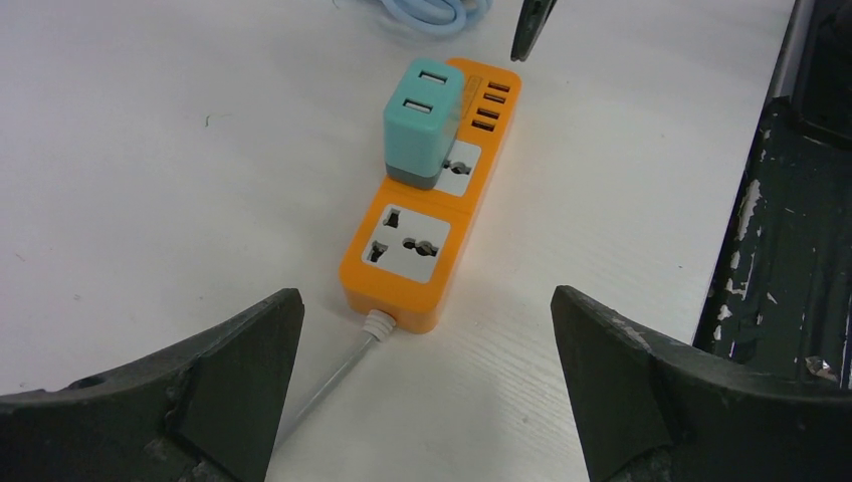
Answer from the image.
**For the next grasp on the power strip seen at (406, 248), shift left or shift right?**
left

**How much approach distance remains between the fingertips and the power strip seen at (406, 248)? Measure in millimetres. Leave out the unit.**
48

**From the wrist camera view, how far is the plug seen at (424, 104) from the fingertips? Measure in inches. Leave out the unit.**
3.3

